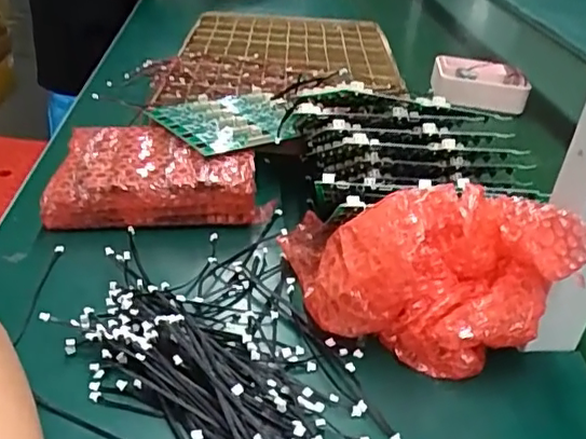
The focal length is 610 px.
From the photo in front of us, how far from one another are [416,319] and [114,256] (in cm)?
22.9

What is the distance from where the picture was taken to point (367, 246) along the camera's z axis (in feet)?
1.247

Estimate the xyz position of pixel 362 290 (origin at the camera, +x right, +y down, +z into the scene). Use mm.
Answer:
(43, 45, 384)

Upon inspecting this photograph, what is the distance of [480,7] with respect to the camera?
2.452 m

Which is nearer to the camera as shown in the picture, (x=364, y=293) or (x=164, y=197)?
(x=364, y=293)

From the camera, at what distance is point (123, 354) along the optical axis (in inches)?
15.03

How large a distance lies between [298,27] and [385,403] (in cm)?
67.2

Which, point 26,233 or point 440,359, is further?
point 26,233

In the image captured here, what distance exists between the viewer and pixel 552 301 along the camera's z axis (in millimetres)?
414

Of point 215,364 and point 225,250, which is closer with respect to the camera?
point 215,364

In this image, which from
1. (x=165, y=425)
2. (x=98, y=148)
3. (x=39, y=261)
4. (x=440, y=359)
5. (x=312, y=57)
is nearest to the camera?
(x=165, y=425)

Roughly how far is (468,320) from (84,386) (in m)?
0.241

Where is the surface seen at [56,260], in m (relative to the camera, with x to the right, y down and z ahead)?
(-0.183, 0.032, 0.472)

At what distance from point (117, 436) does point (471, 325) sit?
0.729ft

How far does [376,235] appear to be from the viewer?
0.373 meters

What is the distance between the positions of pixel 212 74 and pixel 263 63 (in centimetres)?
6.8

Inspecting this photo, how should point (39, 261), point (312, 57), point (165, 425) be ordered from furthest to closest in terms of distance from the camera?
point (312, 57) → point (39, 261) → point (165, 425)

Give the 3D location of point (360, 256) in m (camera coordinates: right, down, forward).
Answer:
(0.043, 0.023, 0.385)

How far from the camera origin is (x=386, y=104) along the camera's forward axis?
0.473 metres

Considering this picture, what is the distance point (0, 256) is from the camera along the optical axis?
0.475 m

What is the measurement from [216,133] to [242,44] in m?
0.341

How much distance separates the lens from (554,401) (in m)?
0.401

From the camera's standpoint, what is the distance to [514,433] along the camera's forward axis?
14.79 inches
